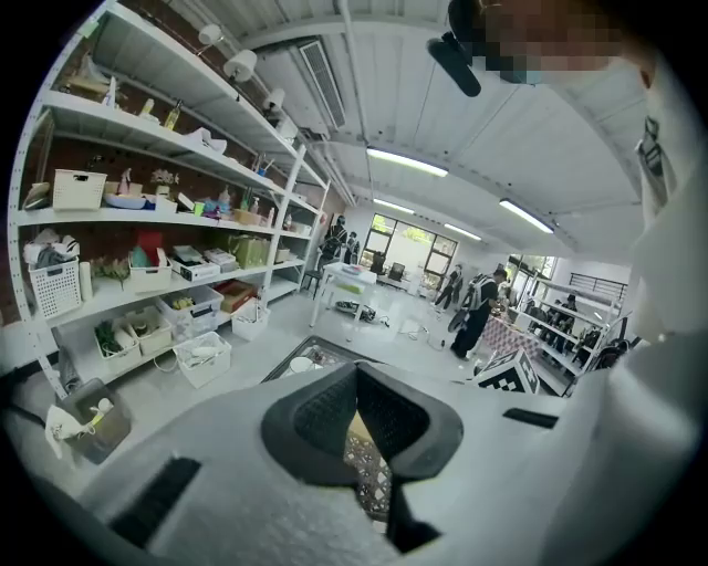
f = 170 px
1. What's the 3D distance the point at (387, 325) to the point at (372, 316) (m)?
roughly 0.314 metres
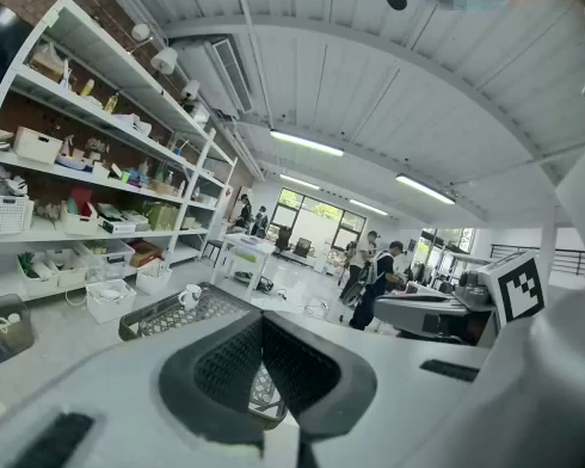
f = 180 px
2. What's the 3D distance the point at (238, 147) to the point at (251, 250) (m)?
roughly 2.830 metres
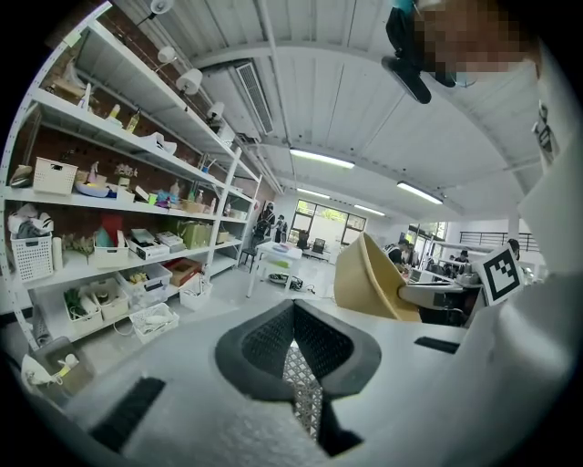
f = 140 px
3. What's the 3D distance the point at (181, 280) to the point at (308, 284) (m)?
roughly 2.391 metres
